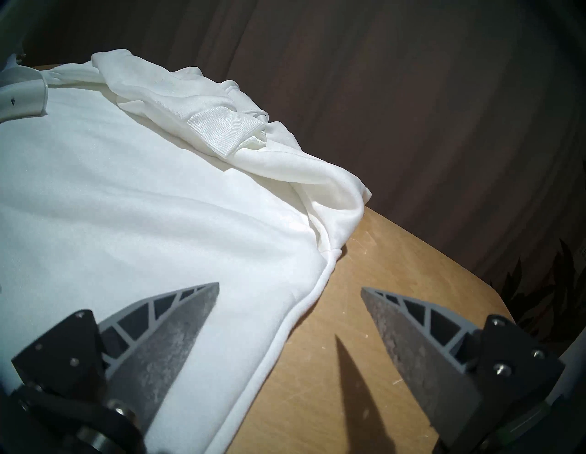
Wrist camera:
> Estimate the camera's range to the ribbed cuff seen at (228, 127). (in millimetres) Reply in plain English.
Estimated at 253 mm.
> Estimate the camera's range to the spot at (506, 273). (in millimetres) Reply in plain English.
Estimated at 843 mm.
> Estimate the camera's range to the spot at (120, 168). (in millimetres) Reply in plain English.
Estimated at 169 mm.
